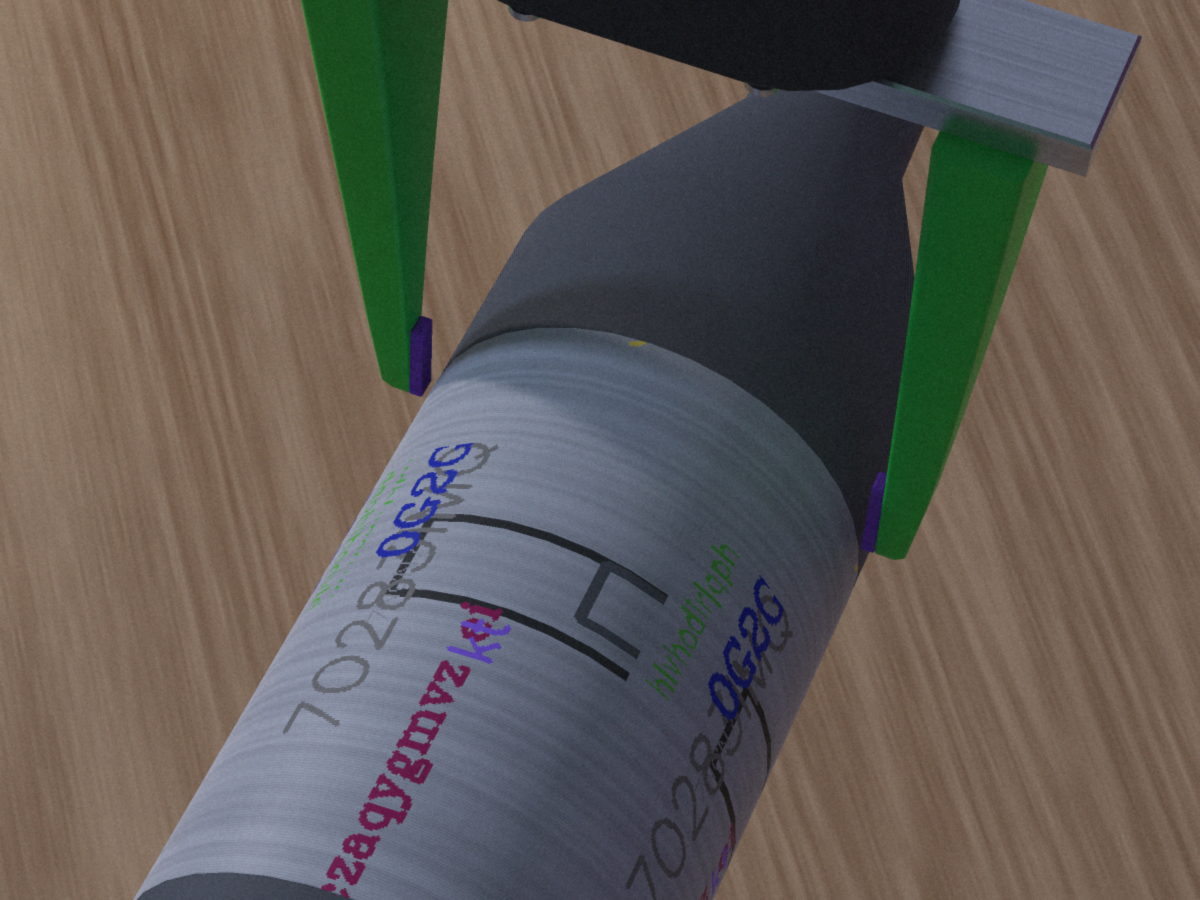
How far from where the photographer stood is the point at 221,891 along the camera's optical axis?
18.14 inches

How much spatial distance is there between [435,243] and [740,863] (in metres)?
0.17

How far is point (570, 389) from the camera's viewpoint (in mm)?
516

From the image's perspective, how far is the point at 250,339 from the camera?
742mm

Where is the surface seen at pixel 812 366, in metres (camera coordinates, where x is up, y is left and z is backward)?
(0.013, -0.033, -0.531)

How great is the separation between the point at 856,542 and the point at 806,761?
0.15m

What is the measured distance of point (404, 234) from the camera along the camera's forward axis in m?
0.52

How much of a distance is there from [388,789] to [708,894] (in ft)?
0.20

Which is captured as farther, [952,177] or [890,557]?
[890,557]

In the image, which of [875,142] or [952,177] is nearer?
[952,177]

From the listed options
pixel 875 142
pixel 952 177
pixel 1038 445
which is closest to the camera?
pixel 952 177

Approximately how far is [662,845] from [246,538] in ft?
0.81

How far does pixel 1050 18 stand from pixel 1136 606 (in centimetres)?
27.4

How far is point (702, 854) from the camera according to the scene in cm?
49.4

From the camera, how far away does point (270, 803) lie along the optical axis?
0.47 metres

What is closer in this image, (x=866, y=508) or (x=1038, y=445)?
(x=866, y=508)

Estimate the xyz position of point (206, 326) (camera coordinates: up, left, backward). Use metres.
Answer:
(0.027, 0.087, -0.744)

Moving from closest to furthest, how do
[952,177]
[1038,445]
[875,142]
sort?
[952,177] → [875,142] → [1038,445]

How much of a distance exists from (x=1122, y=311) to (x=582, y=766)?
31.2cm

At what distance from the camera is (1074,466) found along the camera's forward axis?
730 mm

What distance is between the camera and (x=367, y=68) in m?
0.48

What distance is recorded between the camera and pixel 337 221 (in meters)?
0.76

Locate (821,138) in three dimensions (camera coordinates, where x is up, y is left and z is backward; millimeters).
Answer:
(53, -38, -573)
